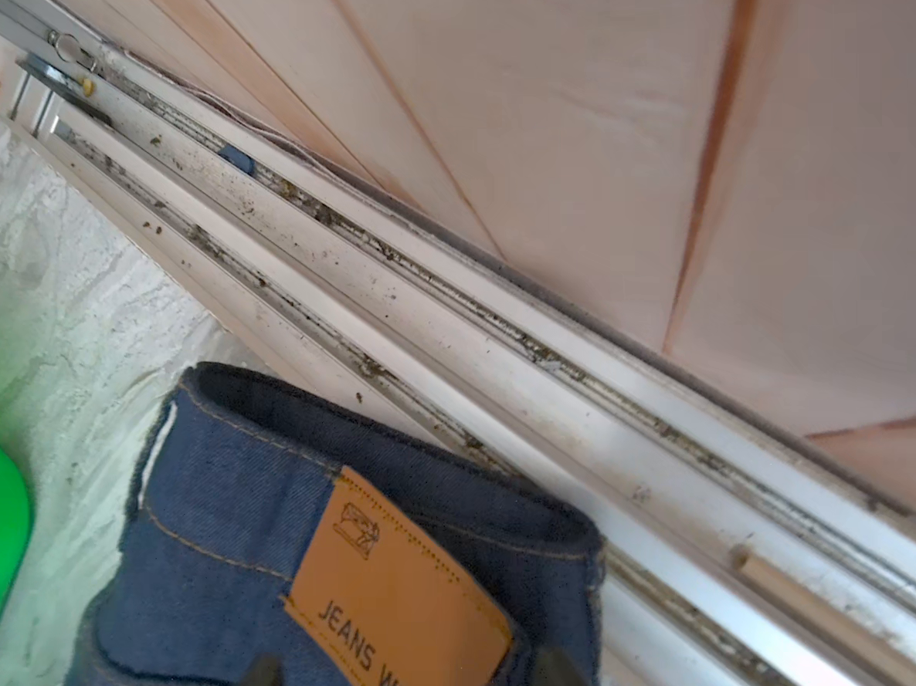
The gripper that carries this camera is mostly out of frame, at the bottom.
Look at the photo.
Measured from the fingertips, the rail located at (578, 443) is 12.5 cm away.
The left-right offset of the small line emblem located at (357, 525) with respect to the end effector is 1.0 cm to the left.
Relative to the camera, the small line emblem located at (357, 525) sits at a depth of 13.4 cm.
